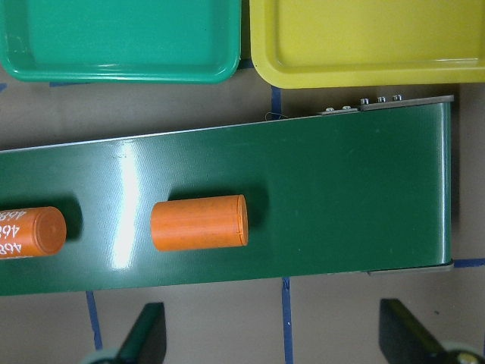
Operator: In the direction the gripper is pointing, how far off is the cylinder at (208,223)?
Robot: 0.144m
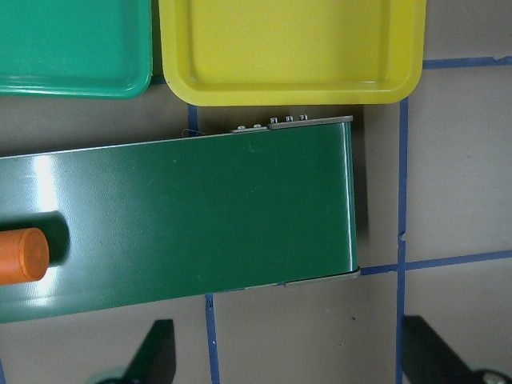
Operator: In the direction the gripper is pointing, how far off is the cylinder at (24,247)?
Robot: 0.146m
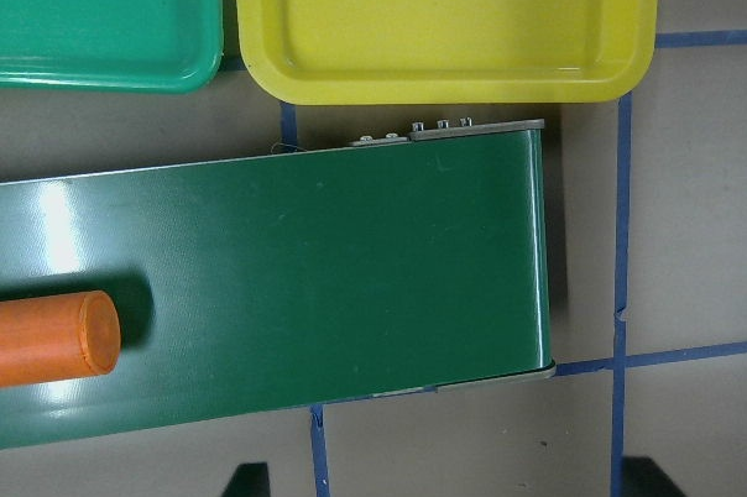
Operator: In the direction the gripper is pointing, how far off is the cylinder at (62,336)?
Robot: 0.135m
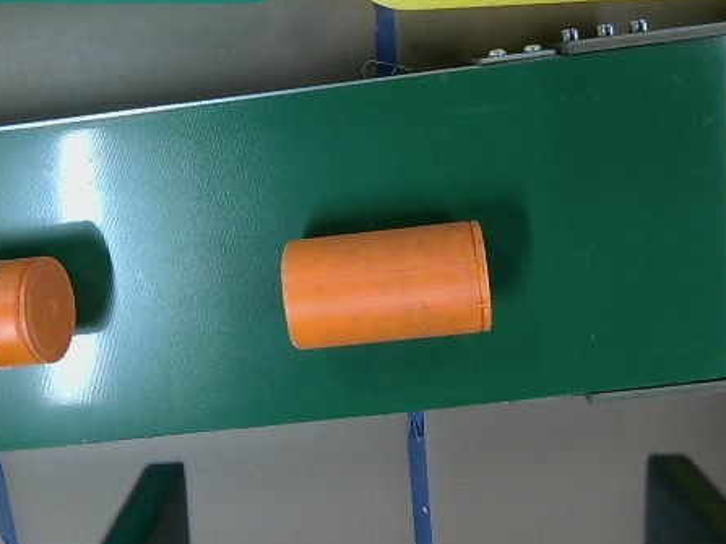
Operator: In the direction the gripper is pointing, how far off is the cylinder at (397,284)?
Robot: 0.140m
